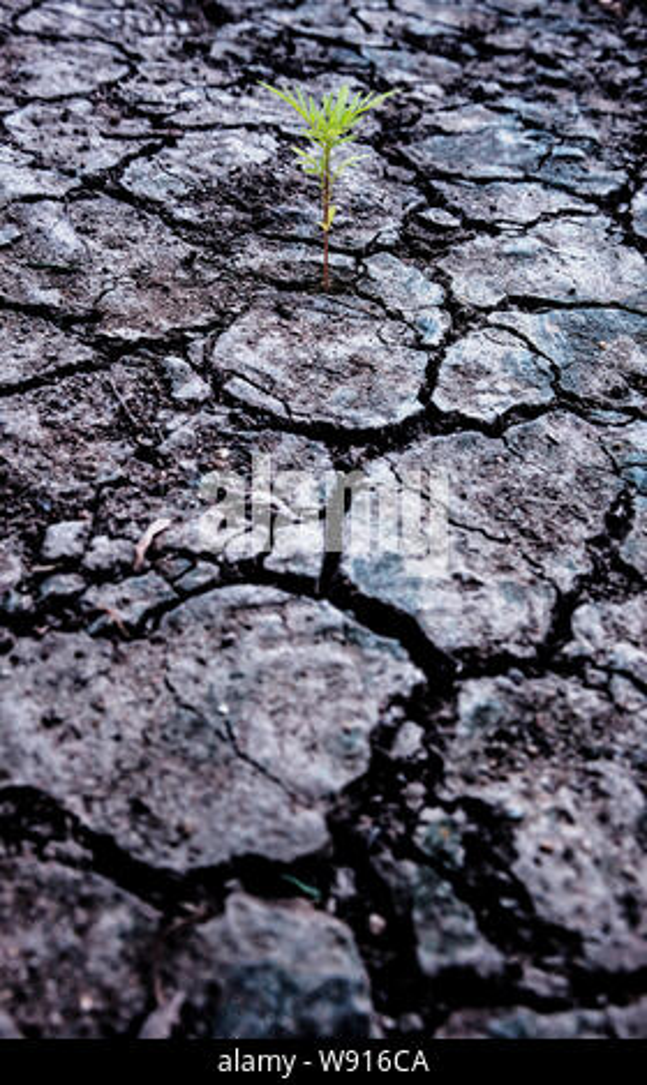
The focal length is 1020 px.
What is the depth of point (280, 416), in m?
0.529
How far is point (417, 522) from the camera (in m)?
0.488
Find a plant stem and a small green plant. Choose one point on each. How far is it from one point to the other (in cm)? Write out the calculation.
Plant stem: at (326, 215), depth ~ 58.8 cm
Small green plant: at (326, 141), depth ~ 56.5 cm
Gap in the image plane ~ 3.4 cm
Depth gap = 58.8 - 56.5 = 2.3 cm
Straight-line distance = sqrt(gap in the image plane**2 + depth gap**2) = sqrt(3.4**2 + 2.3**2) = 4.1 cm
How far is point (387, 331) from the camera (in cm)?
58.5
